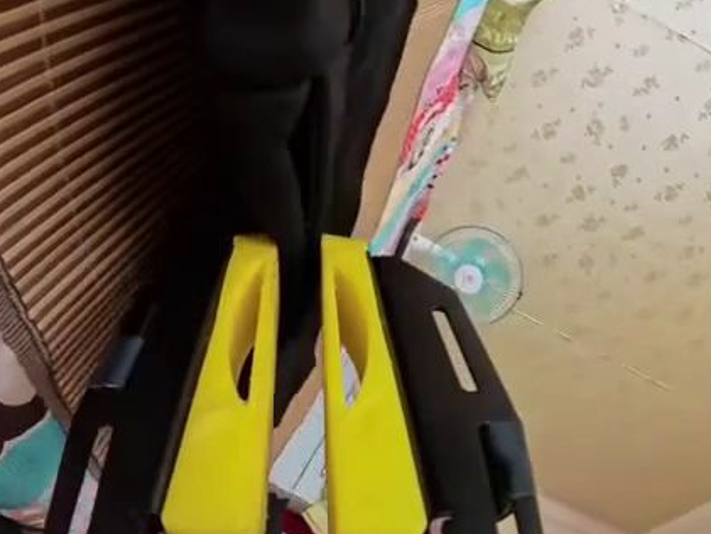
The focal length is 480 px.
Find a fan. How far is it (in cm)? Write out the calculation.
Pixel: (472, 262)
Edges: (442, 237), (515, 301)
Span in the image = sqrt((515 - 442)^2 + (301 - 237)^2) = 97 px
Physical span ≈ 36.7 cm
Distance from the camera = focal length * physical span / span in the image = 480 * 36.7 / 97 = 181.6 cm
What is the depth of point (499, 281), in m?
1.66
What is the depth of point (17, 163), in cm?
15.6
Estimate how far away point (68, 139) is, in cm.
17.5
